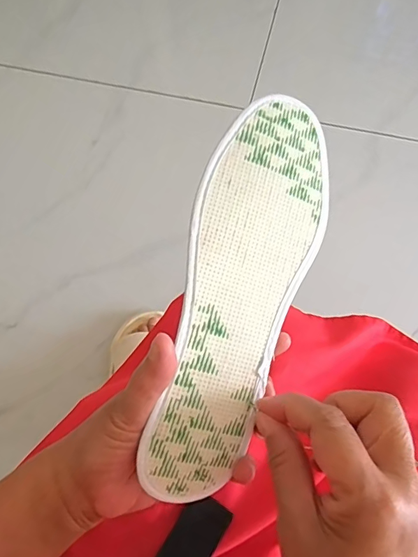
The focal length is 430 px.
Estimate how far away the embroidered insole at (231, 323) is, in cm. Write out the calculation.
Edge pixels: (287, 95), (196, 500)
True size ≈ 23.7 cm
Size in pixels = √((287 − 196)² + (500 − 95)²) = 415 px
Depth = focal length × true size / size in pixels = 430 × 23.7 / 415 = 24.6 cm
